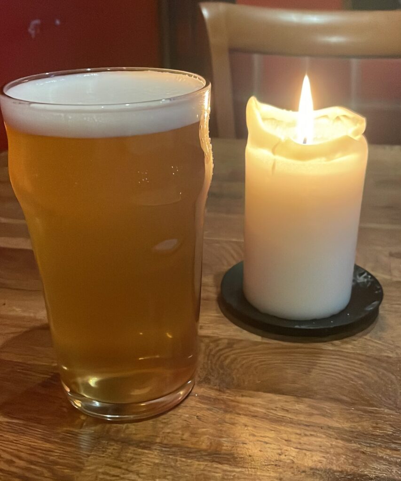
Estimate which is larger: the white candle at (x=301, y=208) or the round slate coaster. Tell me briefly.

The white candle comes out bigger.

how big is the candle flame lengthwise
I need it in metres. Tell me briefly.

Approximately 0.040m.

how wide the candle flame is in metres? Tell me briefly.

roughly 0.009m

